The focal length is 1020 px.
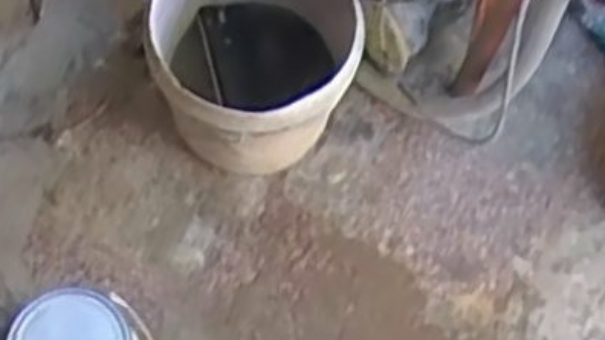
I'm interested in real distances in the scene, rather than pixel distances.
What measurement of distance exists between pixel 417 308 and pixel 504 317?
0.383 ft

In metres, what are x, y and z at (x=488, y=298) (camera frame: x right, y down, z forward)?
(0.250, 0.173, 1.384)

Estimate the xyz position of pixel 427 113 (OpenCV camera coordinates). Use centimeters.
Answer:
(17.1, -7.8, 141.0)

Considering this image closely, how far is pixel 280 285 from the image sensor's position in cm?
136.9

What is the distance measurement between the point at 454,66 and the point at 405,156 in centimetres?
16.9

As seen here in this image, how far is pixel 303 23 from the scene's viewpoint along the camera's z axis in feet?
4.56

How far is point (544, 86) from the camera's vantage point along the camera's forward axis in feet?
4.84

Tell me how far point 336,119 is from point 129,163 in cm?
30.5

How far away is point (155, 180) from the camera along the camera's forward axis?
1406 mm

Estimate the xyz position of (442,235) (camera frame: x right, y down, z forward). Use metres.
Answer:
(0.192, 0.090, 1.410)

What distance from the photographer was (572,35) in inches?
58.85

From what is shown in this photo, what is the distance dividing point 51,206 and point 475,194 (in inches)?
23.41

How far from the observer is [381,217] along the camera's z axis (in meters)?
1.41

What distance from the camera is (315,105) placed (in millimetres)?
1216

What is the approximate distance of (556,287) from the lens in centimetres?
138.7

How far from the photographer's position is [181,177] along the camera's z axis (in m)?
1.40

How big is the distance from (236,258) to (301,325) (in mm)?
127

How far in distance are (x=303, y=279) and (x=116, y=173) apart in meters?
0.30
